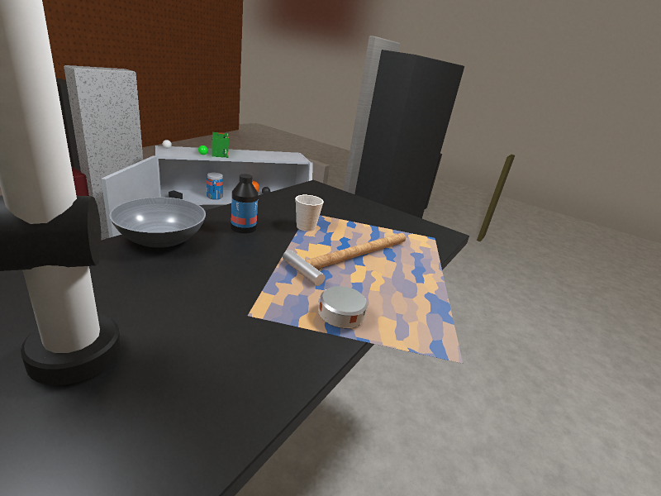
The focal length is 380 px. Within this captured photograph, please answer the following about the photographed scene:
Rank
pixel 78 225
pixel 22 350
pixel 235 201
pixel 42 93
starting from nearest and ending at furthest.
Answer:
pixel 42 93 < pixel 78 225 < pixel 22 350 < pixel 235 201

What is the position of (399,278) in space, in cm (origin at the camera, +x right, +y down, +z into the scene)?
(15.1, 6.6, 82.1)

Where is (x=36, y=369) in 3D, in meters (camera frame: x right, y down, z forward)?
(-0.351, 0.145, 0.449)

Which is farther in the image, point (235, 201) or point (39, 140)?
point (235, 201)

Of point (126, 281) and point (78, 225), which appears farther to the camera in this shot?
point (126, 281)

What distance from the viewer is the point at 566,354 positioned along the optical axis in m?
2.080

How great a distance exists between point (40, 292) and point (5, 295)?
0.253 metres

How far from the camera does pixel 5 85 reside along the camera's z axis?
12.84 inches

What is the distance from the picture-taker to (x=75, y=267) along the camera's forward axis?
0.432m

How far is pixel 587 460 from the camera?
1.497m

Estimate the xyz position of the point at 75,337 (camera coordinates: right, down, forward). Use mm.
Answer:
(-315, 111, 465)

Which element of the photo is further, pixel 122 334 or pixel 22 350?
pixel 122 334

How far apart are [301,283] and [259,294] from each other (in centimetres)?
9.0

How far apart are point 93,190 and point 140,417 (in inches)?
57.77

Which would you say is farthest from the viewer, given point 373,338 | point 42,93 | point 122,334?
point 373,338

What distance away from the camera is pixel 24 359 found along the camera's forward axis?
17.88 inches

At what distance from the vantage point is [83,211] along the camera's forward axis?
0.407 m

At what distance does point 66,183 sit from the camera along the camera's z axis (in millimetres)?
394

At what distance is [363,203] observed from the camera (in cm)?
120.8

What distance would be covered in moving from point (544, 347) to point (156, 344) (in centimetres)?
216.7

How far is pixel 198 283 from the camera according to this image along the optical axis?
2.279ft

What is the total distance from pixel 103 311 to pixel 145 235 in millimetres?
176

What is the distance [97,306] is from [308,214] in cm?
49.3
